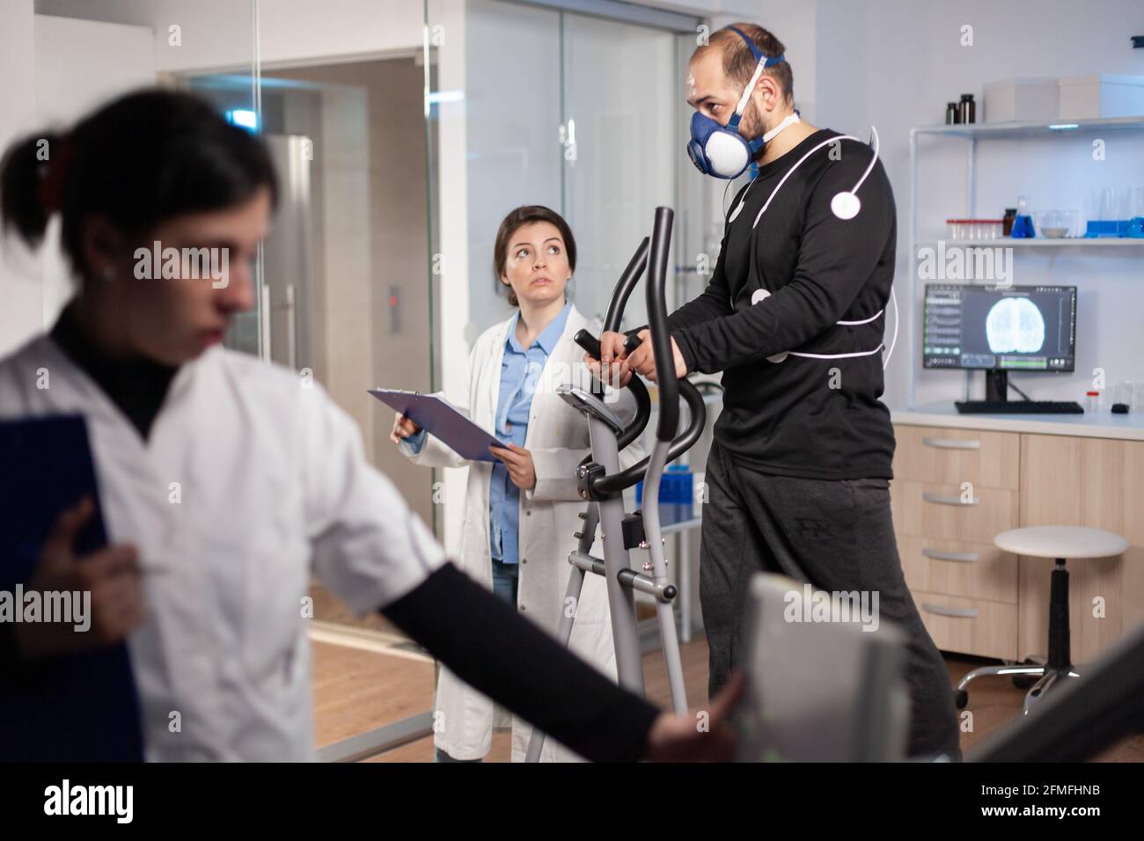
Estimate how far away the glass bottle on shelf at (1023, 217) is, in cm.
389.8
